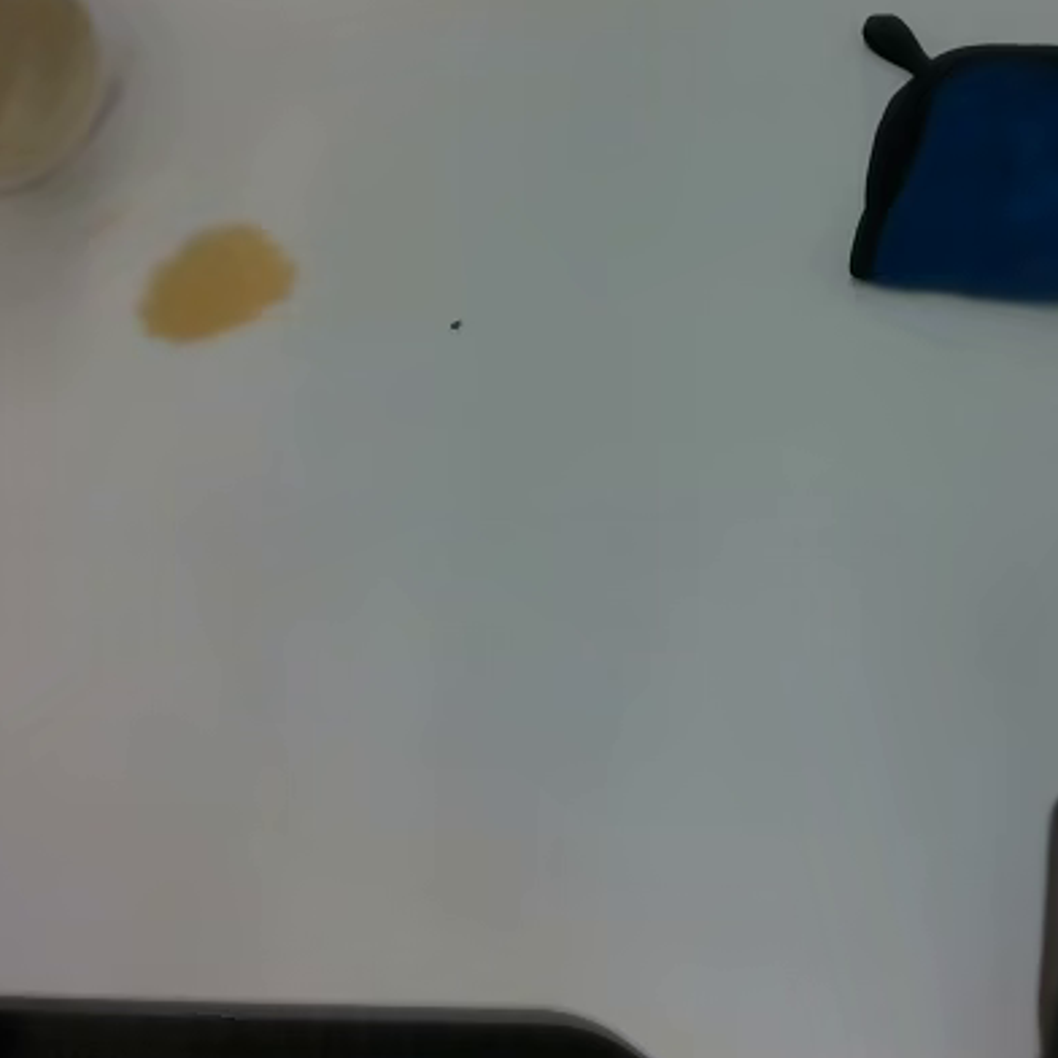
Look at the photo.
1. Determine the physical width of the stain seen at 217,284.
About 5.7 cm.
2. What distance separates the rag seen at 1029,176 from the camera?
About 59.5 cm from the camera.
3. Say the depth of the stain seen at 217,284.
The depth is 61.7 cm.
